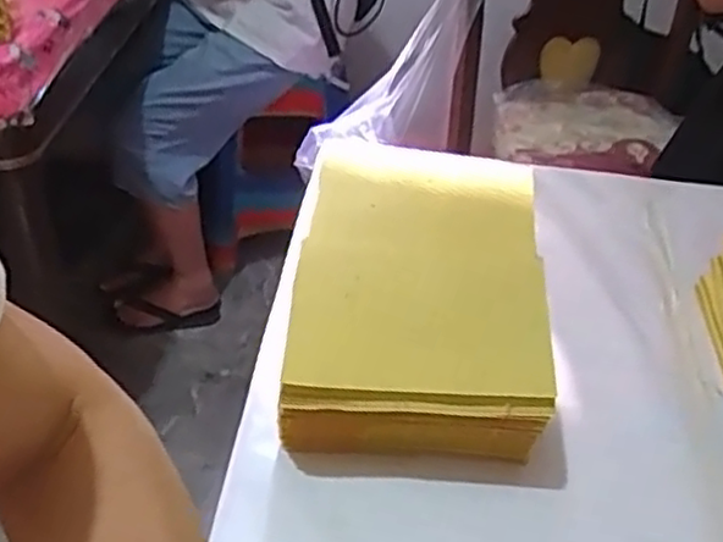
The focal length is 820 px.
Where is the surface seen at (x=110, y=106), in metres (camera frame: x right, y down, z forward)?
(-0.541, -0.354, 1.843)

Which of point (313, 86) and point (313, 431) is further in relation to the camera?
point (313, 86)

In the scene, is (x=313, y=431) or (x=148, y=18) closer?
(x=313, y=431)

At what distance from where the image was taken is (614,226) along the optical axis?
730 millimetres

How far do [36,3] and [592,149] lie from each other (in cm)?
86.9

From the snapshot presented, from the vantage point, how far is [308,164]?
146.7 cm

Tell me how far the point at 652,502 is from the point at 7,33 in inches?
39.25

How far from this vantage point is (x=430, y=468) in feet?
1.679

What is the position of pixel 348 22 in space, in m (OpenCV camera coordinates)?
(-0.024, -0.488, 1.651)

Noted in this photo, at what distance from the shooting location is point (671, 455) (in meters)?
0.543

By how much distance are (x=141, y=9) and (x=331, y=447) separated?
142.7 cm

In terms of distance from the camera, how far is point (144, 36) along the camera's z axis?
5.690 feet

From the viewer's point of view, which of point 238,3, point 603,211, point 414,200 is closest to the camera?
point 414,200

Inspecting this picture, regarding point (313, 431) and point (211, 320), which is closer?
point (313, 431)

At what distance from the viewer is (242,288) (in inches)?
81.70

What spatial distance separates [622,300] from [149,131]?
1.181 meters

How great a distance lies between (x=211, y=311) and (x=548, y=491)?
156.0 cm

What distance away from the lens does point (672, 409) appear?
57.7 centimetres

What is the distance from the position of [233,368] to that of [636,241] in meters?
1.292

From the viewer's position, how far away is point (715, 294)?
2.000 feet

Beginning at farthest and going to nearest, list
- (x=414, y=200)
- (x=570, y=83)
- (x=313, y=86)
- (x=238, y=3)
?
(x=313, y=86)
(x=238, y=3)
(x=570, y=83)
(x=414, y=200)

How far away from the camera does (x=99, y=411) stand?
13.35 inches

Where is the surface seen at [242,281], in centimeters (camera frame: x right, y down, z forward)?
(-29.8, 2.7, 209.7)
